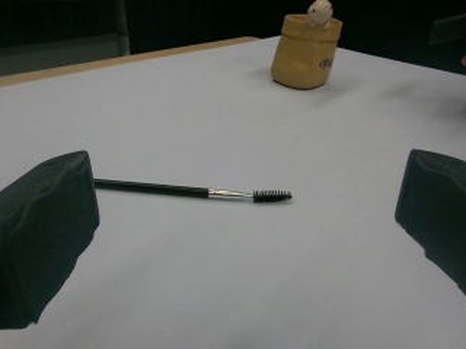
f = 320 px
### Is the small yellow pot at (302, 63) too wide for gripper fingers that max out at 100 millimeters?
no

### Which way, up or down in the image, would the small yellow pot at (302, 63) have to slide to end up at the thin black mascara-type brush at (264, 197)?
down

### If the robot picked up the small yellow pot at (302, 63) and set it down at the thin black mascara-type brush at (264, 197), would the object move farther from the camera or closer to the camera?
closer

